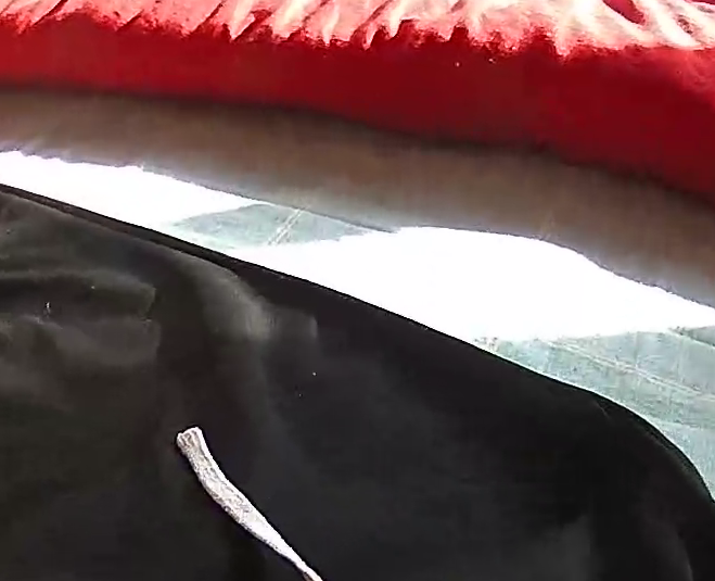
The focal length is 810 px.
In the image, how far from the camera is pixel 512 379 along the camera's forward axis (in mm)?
377

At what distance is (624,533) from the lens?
0.311m

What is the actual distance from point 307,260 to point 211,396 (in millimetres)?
133

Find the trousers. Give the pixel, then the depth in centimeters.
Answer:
[205, 426], 37.6 centimeters

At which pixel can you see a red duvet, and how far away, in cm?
(422,13), 61.1 cm

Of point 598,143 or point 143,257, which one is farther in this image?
point 598,143

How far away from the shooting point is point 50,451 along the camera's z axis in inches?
14.39

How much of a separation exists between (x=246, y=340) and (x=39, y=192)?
0.269 m

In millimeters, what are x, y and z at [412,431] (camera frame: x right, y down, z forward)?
(26, 65, 371)

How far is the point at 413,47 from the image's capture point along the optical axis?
23.09 inches

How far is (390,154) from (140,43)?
247mm

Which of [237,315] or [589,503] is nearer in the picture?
[589,503]

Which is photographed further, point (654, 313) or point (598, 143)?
point (598, 143)

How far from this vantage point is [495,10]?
598 millimetres

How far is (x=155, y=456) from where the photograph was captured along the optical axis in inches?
14.18

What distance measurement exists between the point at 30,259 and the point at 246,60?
244 millimetres

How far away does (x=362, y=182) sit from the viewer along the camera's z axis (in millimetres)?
573

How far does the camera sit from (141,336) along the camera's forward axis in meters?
0.436

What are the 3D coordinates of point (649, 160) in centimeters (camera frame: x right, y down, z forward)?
(20.6, -9.9, 55.1)
